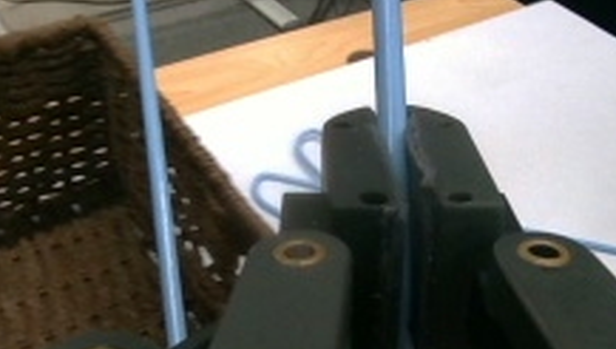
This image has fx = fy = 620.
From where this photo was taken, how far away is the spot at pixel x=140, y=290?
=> That's 34.8 cm.
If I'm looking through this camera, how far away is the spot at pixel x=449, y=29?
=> Estimated at 66.9 cm.
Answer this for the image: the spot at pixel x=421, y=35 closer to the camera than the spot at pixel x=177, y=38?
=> Yes
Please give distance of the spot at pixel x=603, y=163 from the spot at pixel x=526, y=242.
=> It comes to 45.2 cm.
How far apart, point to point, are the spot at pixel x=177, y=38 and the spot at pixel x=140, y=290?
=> It's about 157.3 cm.
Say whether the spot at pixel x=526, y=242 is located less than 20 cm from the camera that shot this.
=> Yes
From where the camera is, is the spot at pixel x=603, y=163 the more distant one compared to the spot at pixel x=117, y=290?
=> Yes
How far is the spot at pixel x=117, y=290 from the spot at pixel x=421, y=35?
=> The distance is about 43.4 cm.
